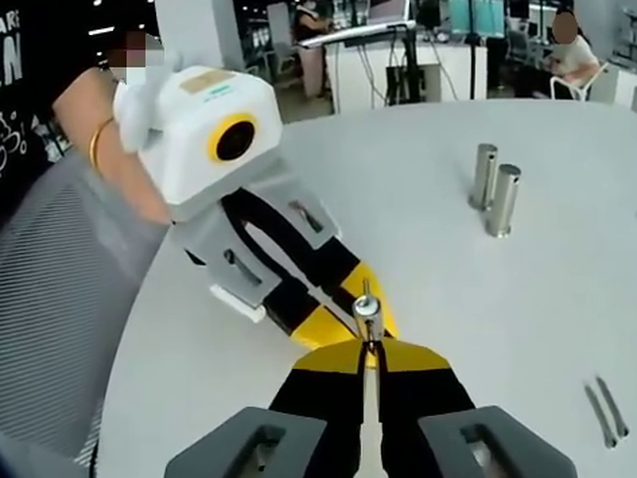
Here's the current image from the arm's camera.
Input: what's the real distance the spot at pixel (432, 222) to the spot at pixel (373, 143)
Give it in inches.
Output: 8.0 in.
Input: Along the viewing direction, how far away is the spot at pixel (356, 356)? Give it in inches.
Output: 3.9 in.
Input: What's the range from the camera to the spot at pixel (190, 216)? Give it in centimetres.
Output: 13.7 cm.
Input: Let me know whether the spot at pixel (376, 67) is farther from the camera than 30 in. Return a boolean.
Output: True
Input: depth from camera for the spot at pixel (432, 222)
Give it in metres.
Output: 0.254 m.
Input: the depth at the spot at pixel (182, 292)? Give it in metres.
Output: 0.252 m.
